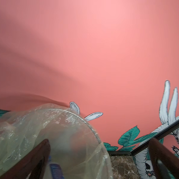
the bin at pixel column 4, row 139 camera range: 180 mm.
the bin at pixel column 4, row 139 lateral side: Left.
